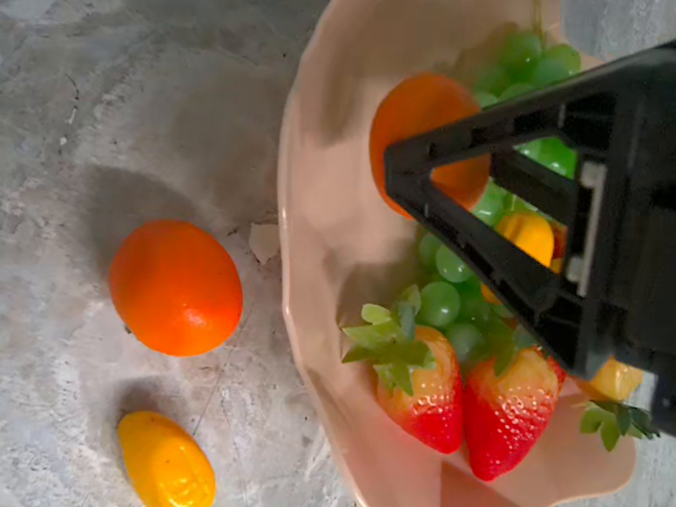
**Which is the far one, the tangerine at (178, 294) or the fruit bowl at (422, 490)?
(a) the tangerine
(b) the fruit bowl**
(b) the fruit bowl

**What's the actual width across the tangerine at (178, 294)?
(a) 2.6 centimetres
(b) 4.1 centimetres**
(b) 4.1 centimetres

